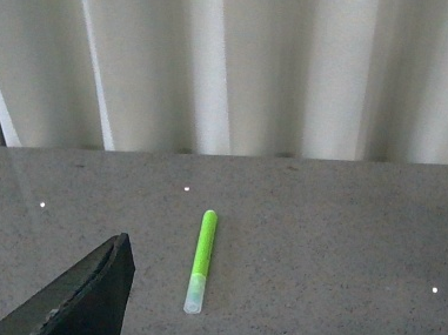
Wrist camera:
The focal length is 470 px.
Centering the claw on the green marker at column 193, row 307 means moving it 3.3 in to the left and 10.4 in down.
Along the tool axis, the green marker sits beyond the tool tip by 8.8 in.
